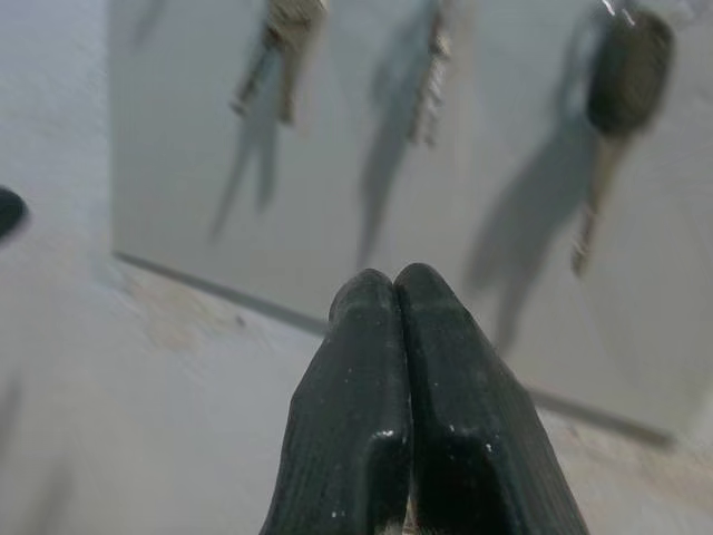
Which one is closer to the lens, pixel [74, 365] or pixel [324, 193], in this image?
Pixel [324, 193].

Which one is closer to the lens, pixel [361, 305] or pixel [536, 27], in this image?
Pixel [361, 305].

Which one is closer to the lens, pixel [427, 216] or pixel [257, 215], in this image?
Pixel [427, 216].

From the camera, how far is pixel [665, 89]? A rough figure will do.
Approx. 143 mm.

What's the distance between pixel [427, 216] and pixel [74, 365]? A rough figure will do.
Approx. 277 mm.

